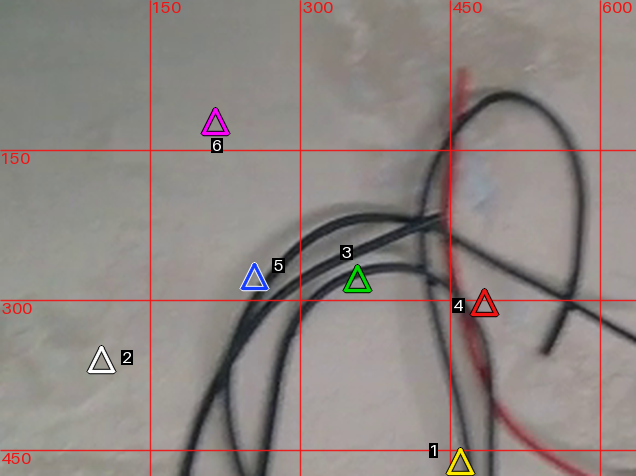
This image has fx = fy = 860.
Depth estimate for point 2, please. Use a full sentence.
From where the picture was taken, point 2 is about 24.3 centimeters away.
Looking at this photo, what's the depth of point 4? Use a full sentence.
The camera depth at point 4 is 28.7 centimeters.
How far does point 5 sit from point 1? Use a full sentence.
Measured in 3D, the distance from point 1 to point 5 is 9.2 centimeters.
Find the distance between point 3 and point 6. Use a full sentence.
Measured in 3D, the distance from point 3 to point 6 is 6.5 centimeters.
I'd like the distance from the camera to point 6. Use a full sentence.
The camera depth at point 6 is 26.5 centimeters.
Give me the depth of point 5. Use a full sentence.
From the lens, point 5 is about 26.2 centimeters away.
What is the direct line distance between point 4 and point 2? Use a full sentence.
Going straight from point 4 to point 2 covers 12.5 centimeters.
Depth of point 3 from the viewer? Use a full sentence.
Point 3 sits 27.2 centimeters from the camera.
